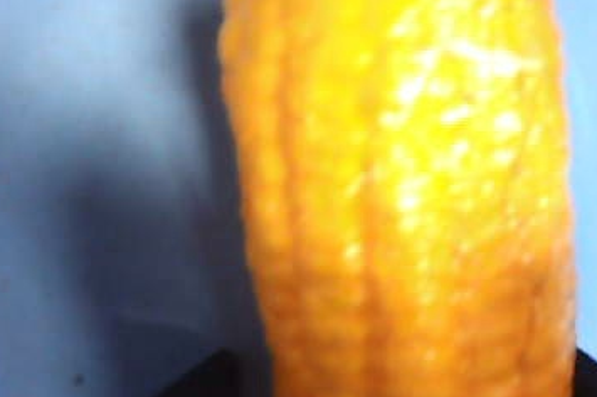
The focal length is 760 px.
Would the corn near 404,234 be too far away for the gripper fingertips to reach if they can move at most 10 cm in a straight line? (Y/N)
N
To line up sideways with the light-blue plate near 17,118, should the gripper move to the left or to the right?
left
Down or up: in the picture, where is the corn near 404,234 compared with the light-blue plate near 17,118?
down
